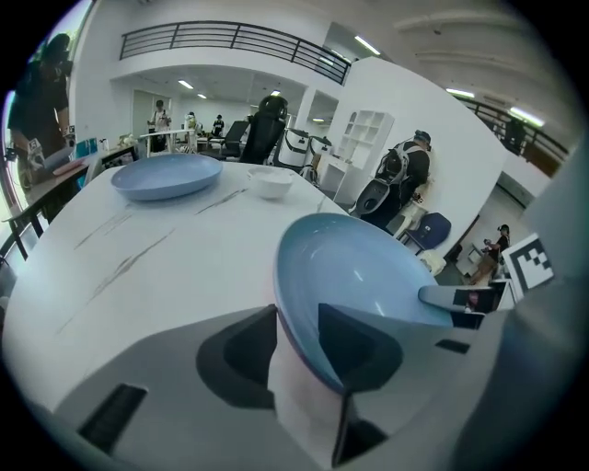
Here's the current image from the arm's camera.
Tell me the distance between the camera and the plate at (359,267). Use inches. Return JSON.
=> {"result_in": 6.4}
Tell me the distance between the camera and pixel (283,205). Use inches. Return JSON.
=> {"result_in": 11.2}
Tell me the distance between the camera and pixel (373,253). Use inches. Return JSON.
=> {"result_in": 6.9}
Tell me the distance between the camera and pixel (388,289). Use inches. Return JSON.
=> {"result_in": 5.9}
Tell me the distance between the camera and pixel (401,310). Use inches. Return JSON.
=> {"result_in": 5.2}
Tell me the distance between the camera and pixel (380,157). Use inches. Return JSON.
=> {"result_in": 82.3}
Calculate the distance from the plate at (359,267) to pixel (373,253). Use inches. Return JSON.
=> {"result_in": 1.3}
Please estimate how far pixel (401,310) lies from pixel (227,254). Use inches. Return JSON.
=> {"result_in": 8.8}
